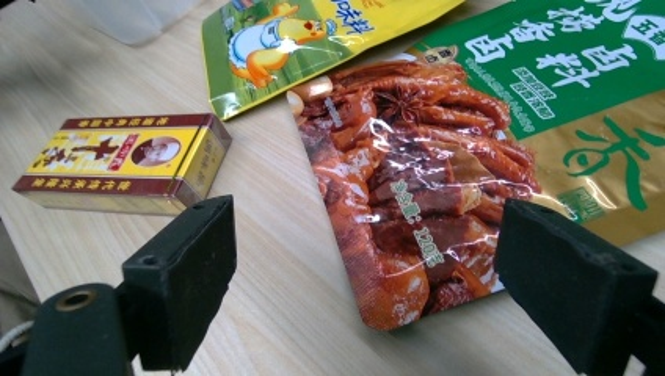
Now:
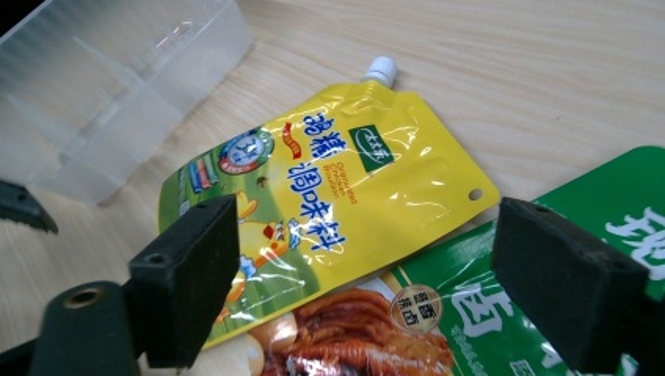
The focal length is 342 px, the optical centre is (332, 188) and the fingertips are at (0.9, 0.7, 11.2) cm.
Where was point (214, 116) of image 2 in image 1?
out of view
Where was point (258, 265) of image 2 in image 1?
[299, 43]
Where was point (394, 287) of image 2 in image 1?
[416, 53]
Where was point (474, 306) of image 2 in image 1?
[483, 46]
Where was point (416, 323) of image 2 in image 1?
[436, 61]
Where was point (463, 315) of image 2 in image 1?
[474, 52]
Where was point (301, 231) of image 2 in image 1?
[337, 25]
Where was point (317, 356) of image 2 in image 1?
[352, 91]
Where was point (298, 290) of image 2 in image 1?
[335, 59]
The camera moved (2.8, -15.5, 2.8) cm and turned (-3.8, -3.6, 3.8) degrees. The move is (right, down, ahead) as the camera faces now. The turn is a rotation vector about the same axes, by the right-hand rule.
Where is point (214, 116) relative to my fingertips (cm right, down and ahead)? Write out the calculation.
In image 1: out of view, so can't triangulate
Depth by eye ~ 30.3 cm
Right of the camera = (x - centre x) * depth / focal length = (214 - 332) * 30.3 / 342 = -10.5 cm
Down from the camera = (y - centre y) * depth / focal length = (116 - 188) * 30.3 / 342 = -6.4 cm
Offset = (right, down, depth) - fingertips = (-10.5, -6.4, 30.3) - (0.9, 0.7, 11.2) = (-11.4, -7.1, 19.1) cm
Between the fingers? no
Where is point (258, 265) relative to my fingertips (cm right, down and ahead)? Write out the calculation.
In image 1: (299, 43)
Lens distortion: small
Without the rotation = (299, 43) rotated by (3.8, 3.6, -3.8) degrees = (309, 18)
Disparity in y = 18 - 265 = -247 px
Pixels from centre = 18 - 188 = -170 px
Depth = (focal length * move down - pixels from centre * move ahead) / disparity = (342 * (-15.5) - (-170) * 2.8) / (-247) = (-5301 - (-476)) / (-247) = -4825 / (-247) = 19.5 cm
Right of the camera = (x - centre x) * depth / focal length = (258 - 332) * 19.5 / 342 = -4.2 cm
Down from the camera = (y - centre y) * depth / focal length = (265 - 188) * 19.5 / 342 = 4.4 cm
Offset = (right, down, depth) - fingertips = (-4.2, 4.4, 19.5) - (0.9, 0.7, 11.2) = (-5.1, 3.7, 8.3) cm
Between the fingers? no
